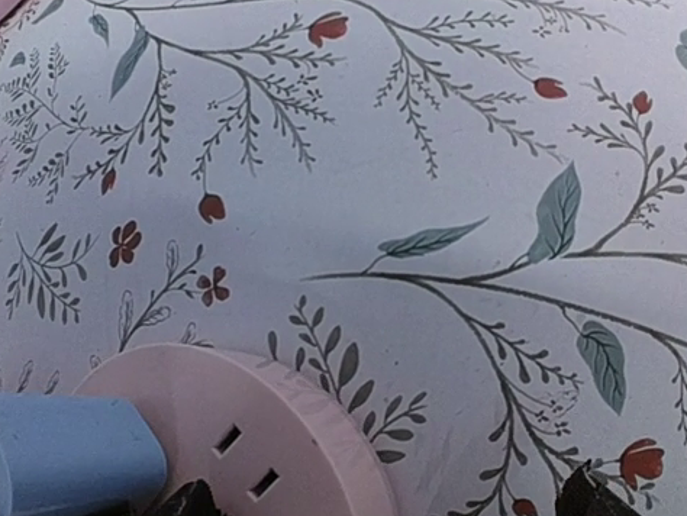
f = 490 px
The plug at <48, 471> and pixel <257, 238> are 9.1 cm apart.
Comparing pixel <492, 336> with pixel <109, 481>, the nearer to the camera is pixel <109, 481>.
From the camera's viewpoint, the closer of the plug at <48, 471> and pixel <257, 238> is the plug at <48, 471>.
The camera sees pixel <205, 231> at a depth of 15.5 cm.
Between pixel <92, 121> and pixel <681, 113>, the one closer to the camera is pixel <681, 113>.
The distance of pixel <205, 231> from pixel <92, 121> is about 9.4 cm.
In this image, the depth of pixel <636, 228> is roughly 11.0 cm.
